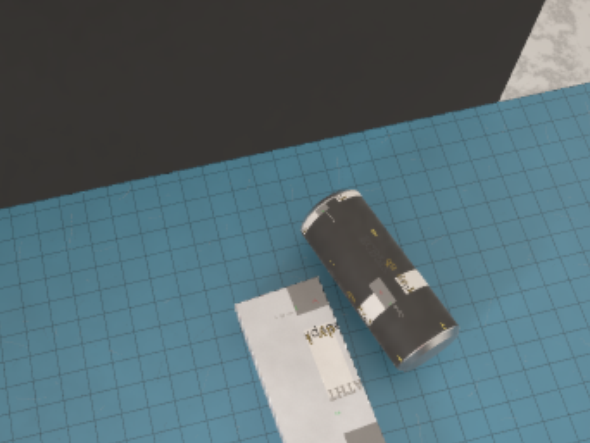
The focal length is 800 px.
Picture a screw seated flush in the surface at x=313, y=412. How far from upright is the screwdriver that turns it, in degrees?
roughly 0°
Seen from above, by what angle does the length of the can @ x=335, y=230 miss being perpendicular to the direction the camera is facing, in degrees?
roughly 57°
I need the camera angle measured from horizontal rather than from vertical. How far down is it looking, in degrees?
roughly 65°
